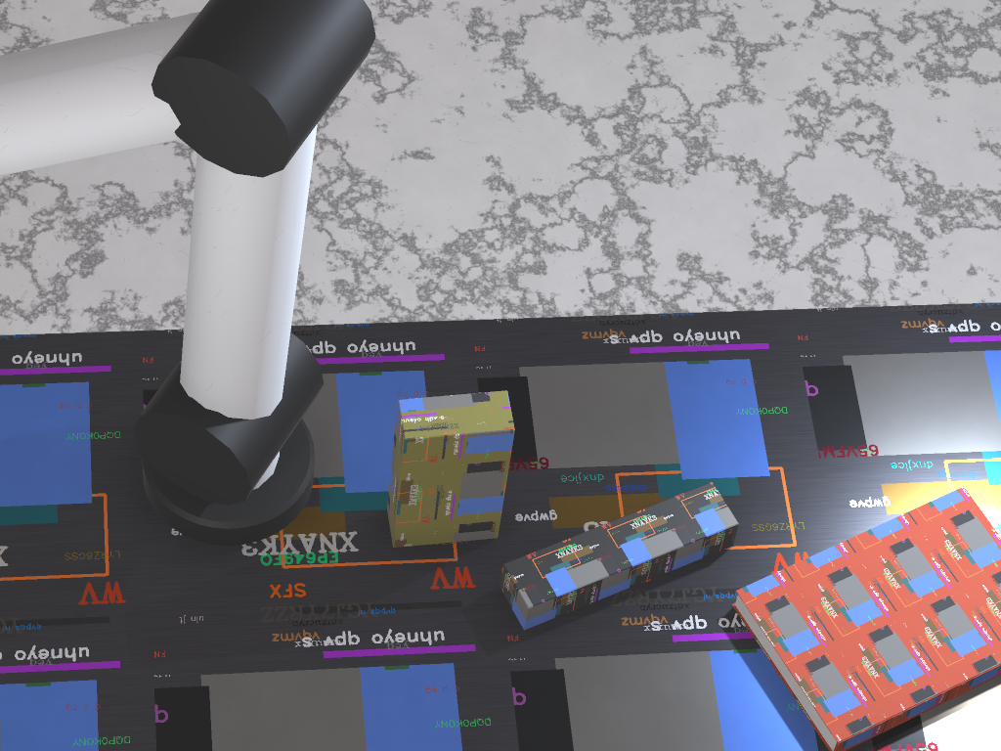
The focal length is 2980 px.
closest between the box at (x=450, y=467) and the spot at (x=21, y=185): The box at (x=450, y=467).
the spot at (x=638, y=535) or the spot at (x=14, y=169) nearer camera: The spot at (x=14, y=169).
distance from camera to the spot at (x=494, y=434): 2.4 meters.
